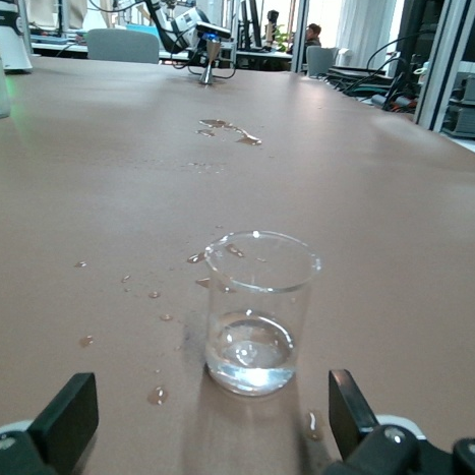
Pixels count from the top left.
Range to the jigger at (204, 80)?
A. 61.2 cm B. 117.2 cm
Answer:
B. 117.2 cm
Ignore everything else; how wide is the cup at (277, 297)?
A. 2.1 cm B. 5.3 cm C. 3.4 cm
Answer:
B. 5.3 cm
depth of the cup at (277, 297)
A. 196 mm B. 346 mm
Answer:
A. 196 mm
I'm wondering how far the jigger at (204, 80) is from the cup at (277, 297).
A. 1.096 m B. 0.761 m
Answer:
A. 1.096 m
